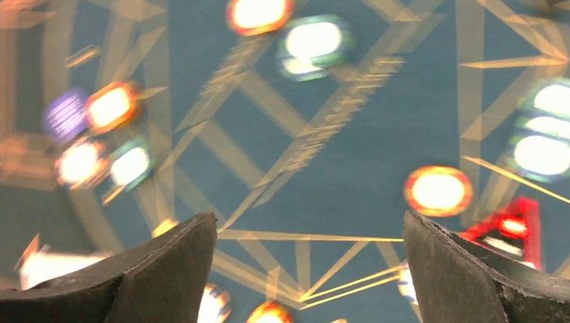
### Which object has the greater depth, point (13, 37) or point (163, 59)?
Point (13, 37)

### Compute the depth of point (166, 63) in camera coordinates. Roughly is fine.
0.36 meters

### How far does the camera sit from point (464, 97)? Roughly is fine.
0.27 meters

